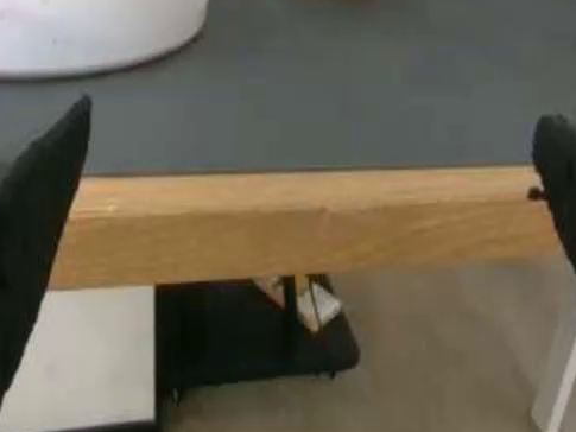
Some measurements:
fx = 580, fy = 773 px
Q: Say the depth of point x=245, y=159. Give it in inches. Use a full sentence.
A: From where the picture was taken, point x=245, y=159 is about 9.5 in away.
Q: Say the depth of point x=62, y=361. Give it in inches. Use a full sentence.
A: From where the picture was taken, point x=62, y=361 is about 40.6 in away.
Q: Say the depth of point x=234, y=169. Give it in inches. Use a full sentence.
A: From where the picture was taken, point x=234, y=169 is about 9.2 in away.
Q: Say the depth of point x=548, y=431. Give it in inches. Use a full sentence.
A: From where the picture was taken, point x=548, y=431 is about 50.9 in away.
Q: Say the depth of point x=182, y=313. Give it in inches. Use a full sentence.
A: From where the picture was taken, point x=182, y=313 is about 51.5 in away.
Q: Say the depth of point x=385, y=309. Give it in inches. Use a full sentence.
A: From where the picture was taken, point x=385, y=309 is about 60.4 in away.
